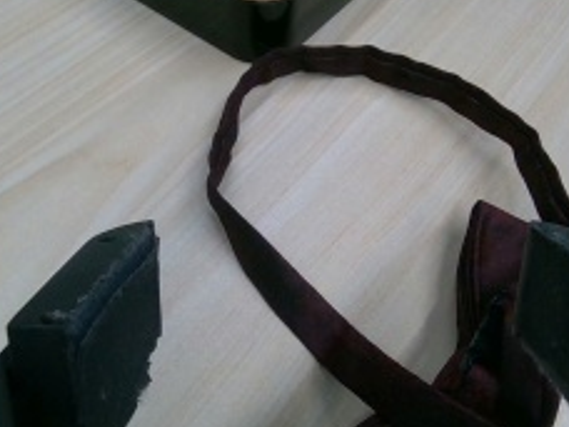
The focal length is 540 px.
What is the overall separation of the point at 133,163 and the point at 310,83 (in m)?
0.077

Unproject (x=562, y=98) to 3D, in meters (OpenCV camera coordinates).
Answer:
(0.116, -0.048, 0.224)

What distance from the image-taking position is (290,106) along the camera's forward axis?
8.36 inches

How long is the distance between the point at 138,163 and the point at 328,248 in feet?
0.242

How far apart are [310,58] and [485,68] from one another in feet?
0.250

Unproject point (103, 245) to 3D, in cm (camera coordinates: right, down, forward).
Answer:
(-3.0, 0.5, 8.9)

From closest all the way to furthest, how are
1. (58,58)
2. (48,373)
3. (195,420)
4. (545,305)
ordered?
(48,373)
(545,305)
(195,420)
(58,58)

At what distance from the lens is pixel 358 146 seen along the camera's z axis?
0.669ft

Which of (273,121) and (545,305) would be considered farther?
(273,121)

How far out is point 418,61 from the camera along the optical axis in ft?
0.755

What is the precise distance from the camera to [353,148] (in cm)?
20.3

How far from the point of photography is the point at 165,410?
0.493 ft

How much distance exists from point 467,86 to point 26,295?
0.170 metres

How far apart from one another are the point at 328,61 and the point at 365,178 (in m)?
0.054

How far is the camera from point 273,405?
0.502 ft

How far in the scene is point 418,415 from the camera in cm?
13.4

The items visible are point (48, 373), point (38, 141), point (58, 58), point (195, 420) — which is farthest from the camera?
point (58, 58)

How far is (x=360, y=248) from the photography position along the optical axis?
181 mm

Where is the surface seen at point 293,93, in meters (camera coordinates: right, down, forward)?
(0.004, -0.047, 0.215)

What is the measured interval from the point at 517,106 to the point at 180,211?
142 mm

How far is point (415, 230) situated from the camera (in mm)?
186

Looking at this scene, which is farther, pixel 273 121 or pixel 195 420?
pixel 273 121

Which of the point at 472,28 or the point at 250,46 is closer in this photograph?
the point at 250,46
